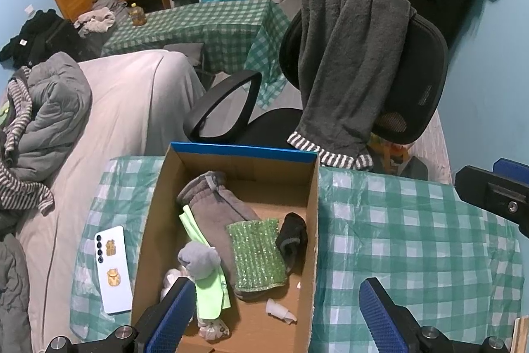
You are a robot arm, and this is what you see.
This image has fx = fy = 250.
Looking at this picture, how long is the green knitted cloth at pixel (x=258, y=261), in mm?

Approx. 105 mm.

Tell me the width of the green knitted cloth at pixel (x=258, y=261) in the real world. Use mm.

Approx. 67 mm.

Straight-line distance, the lime green cloth at pixel (x=212, y=298) to the green knitted cloth at pixel (x=258, y=261), in mm?

Approx. 87 mm.

What's the range from the camera to the green knitted cloth at pixel (x=258, y=261), in mm?

Approx. 366 mm.

